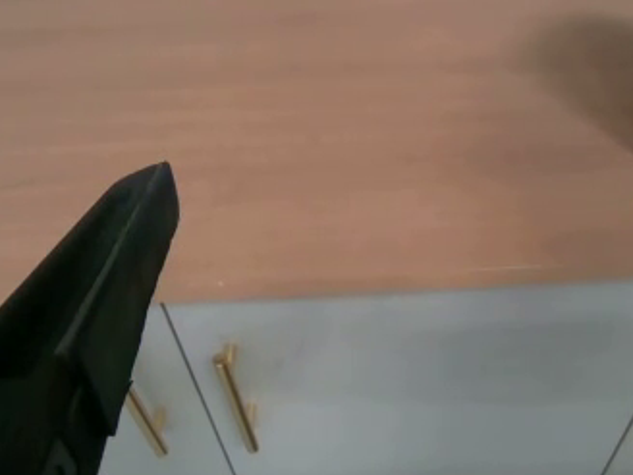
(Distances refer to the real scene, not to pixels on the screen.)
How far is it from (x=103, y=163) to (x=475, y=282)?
310 mm

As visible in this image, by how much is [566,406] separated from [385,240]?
266 millimetres

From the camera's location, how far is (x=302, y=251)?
1.405ft

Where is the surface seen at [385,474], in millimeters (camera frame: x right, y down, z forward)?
(72, 249, 668)

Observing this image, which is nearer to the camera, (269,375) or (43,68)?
(269,375)

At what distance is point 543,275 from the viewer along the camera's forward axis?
1.303 feet

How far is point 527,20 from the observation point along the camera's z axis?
0.626 m

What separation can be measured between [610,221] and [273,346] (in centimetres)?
25.4

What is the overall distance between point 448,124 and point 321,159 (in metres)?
0.112

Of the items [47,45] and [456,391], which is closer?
[456,391]

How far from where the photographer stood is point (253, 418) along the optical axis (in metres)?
0.549

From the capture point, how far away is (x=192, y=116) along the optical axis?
1.804ft

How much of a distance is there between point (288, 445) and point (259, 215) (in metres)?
0.251

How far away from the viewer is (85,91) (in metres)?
0.595

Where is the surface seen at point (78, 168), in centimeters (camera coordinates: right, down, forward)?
(-19.0, -5.6, 51.5)

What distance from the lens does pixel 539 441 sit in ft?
2.025

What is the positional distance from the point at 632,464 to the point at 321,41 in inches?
22.48

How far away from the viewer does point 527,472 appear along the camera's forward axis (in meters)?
0.681

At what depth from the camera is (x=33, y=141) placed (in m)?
0.546

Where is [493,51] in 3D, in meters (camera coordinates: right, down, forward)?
(0.170, -0.181, 0.588)

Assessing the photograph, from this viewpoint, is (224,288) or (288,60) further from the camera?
(288,60)
